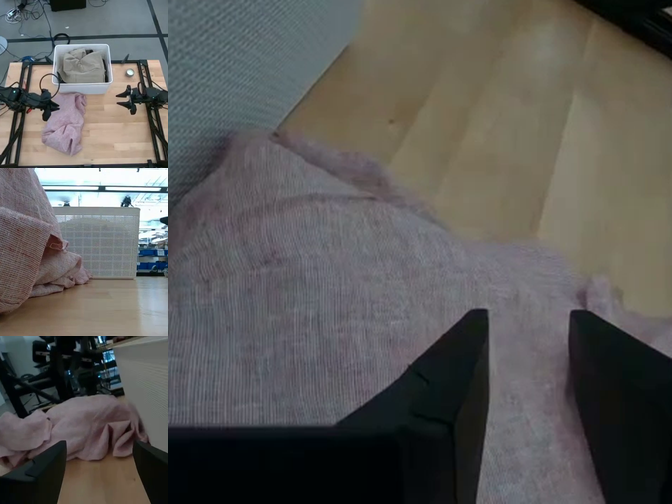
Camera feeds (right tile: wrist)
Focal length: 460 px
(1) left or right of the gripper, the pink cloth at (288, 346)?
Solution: Left.
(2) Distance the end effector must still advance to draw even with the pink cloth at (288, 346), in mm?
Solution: About 42 mm.
